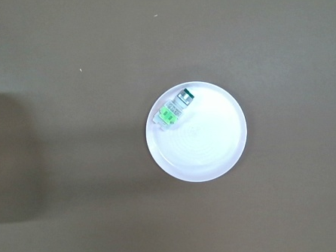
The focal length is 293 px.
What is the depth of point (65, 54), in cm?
52.6
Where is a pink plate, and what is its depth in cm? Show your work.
Position in the image: (209, 150)
Endpoints: (160, 96), (232, 167)
Size in pixels = sqrt((232 - 160)^2 + (167 - 96)^2) = 101 px
True size: about 18.5 cm
Distance = focal length * true size / size in pixels = 293 * 18.5 / 101 = 53.7 cm
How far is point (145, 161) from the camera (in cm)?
56.2
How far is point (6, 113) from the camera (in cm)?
54.7
